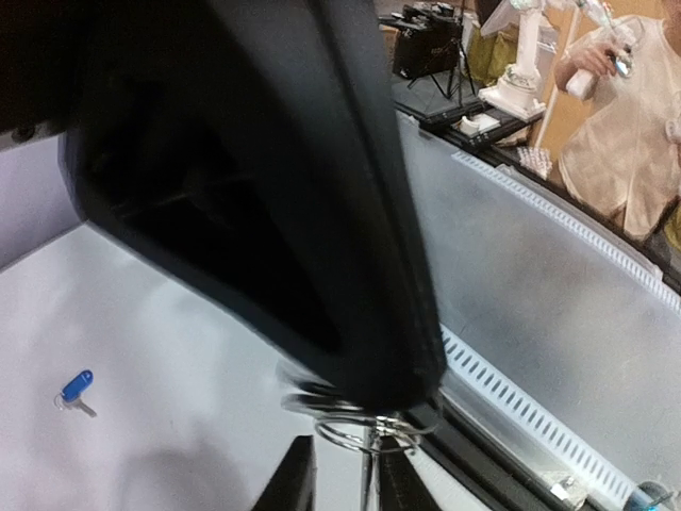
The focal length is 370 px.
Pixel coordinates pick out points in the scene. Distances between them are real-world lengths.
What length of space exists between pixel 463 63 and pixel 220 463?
3701 mm

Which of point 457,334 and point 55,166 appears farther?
point 55,166

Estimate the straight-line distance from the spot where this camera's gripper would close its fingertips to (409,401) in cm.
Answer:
4.9

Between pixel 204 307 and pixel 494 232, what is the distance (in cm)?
42.7

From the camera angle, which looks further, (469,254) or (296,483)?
(469,254)

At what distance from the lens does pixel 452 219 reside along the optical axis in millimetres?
544

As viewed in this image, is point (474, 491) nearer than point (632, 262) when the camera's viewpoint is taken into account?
Yes

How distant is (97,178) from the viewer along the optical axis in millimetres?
60

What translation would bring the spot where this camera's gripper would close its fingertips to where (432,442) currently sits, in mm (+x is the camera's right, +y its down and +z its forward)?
(93, 125, 224)

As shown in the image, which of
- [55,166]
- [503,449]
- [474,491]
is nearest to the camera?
[474,491]

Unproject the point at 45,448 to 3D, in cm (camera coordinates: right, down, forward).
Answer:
(-31.6, 20.8, 27.4)

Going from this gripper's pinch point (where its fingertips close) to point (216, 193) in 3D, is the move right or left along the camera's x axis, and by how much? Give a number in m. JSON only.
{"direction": "left", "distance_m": 0.027}

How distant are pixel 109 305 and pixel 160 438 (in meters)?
0.201

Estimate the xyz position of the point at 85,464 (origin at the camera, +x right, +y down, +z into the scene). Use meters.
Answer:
(-0.254, 0.211, 0.272)

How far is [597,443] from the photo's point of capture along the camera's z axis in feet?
0.970

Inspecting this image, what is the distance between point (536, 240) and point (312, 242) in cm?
57.0

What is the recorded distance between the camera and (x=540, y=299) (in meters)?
0.436

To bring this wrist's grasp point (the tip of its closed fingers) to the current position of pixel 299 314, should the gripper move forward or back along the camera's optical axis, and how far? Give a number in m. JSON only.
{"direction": "back", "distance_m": 0.031}

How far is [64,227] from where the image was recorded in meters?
0.540

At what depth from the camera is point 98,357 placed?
362 millimetres

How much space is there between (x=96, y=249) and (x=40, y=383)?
22.9 cm

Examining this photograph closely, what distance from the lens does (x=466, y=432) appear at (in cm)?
32.1

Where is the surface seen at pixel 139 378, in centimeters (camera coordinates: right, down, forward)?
(-21.4, 13.2, 34.9)

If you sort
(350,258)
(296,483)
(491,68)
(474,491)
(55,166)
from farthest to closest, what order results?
(491,68), (55,166), (474,491), (296,483), (350,258)

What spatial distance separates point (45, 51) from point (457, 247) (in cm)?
51.1

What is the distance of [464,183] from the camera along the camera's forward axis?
0.614m

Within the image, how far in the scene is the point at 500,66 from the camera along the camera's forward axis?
2987 mm
